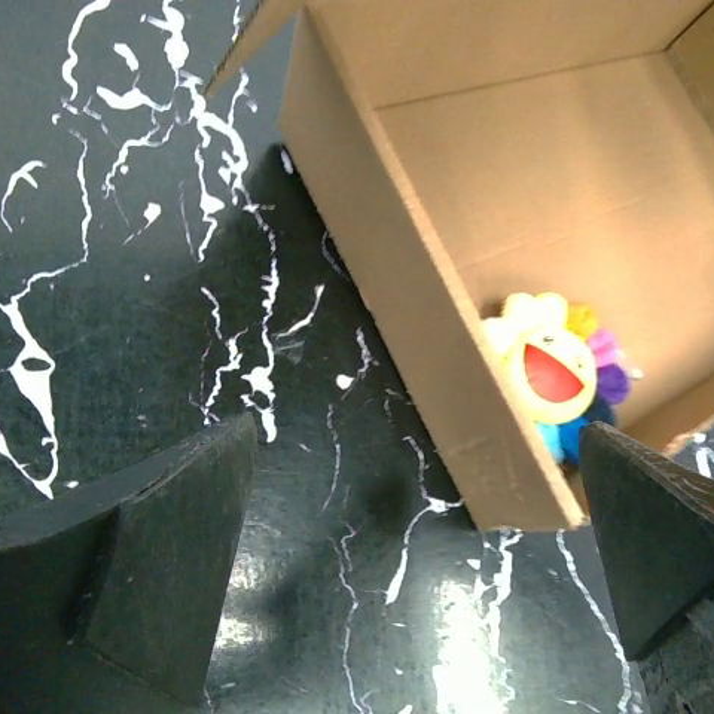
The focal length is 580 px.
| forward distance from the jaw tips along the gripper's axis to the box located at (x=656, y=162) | 210 millimeters |
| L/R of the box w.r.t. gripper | right |
